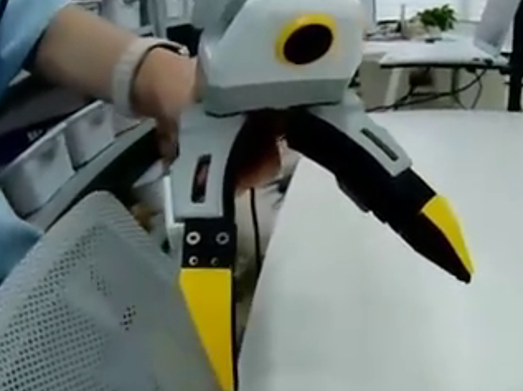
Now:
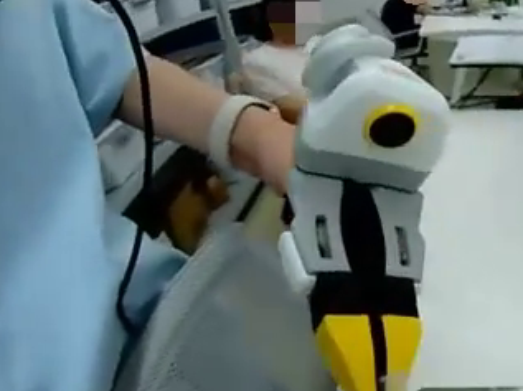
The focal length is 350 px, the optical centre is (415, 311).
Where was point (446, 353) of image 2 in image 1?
[376, 366]
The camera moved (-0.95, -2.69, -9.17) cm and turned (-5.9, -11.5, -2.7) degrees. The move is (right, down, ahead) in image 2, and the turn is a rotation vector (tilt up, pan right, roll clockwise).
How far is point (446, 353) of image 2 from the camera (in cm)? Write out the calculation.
In image 1: (376, 366)
Lens distortion: small
Without the rotation = (376, 366) rotated by (5.9, 11.5, 2.7) degrees = (445, 329)
Disparity in y = 329 - 353 = -24 px
Pixels from centre = 329 - 311 = 18 px
Depth = (focal length * move down - pixels from centre * move ahead) / disparity = (350 * (-2.69) - 18 * (-9.17)) / (-24) = (-941.5 - (-165.06)) / (-24) = -776.44 / (-24) = 32.4 cm
